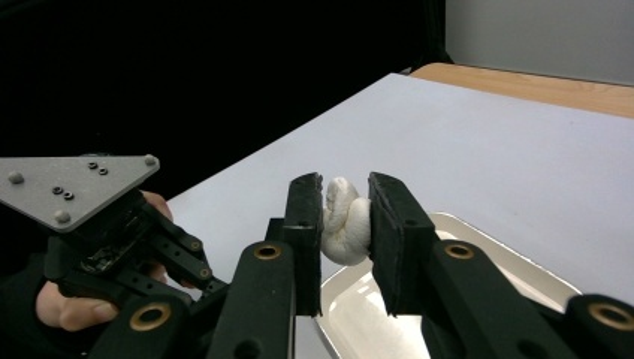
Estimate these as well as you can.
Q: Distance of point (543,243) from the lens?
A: 0.253 m
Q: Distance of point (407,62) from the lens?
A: 1.141 m
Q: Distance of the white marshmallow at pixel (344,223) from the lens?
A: 0.097 m
